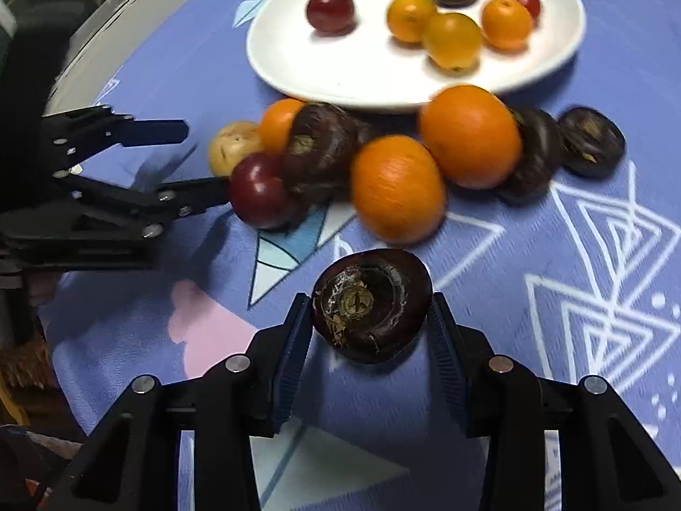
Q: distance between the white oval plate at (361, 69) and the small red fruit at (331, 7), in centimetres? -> 5.8 centimetres
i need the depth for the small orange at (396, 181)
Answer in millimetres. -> 125 millimetres
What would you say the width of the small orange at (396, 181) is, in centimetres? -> 3.7 centimetres
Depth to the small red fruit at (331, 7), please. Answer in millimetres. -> 202 millimetres
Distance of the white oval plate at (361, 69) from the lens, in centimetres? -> 20.4 centimetres
